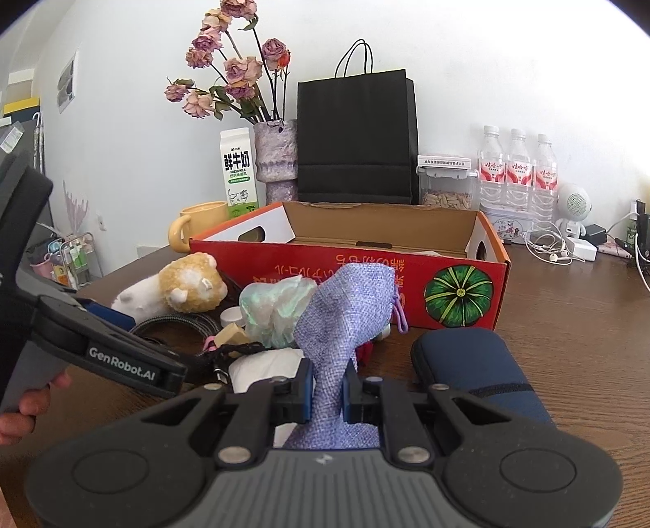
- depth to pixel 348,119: 58.0 centimeters
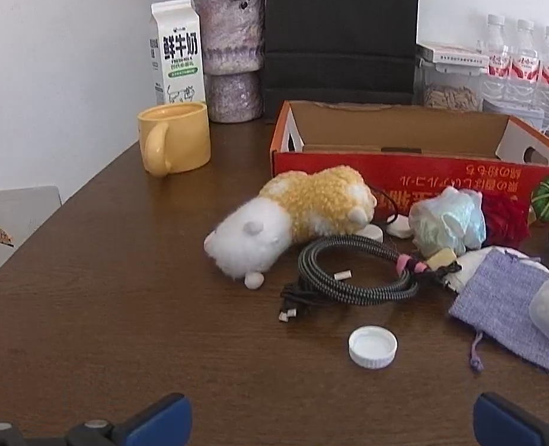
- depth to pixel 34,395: 24.4 centimeters
